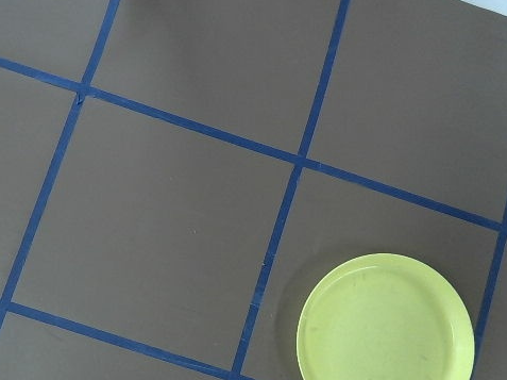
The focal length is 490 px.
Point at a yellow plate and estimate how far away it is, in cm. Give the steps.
Location: (384, 343)
Edge pixels: (297, 356), (472, 333)
Apparent size = sqrt((472 - 297)^2 + (356 - 333)^2) = 177 px
Actual size ≈ 18.3 cm
Distance from the camera = focal length * actual size / apparent size = 490 * 18.3 / 177 = 50.7 cm
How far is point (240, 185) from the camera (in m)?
0.517
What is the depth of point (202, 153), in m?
0.518
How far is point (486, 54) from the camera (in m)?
0.545
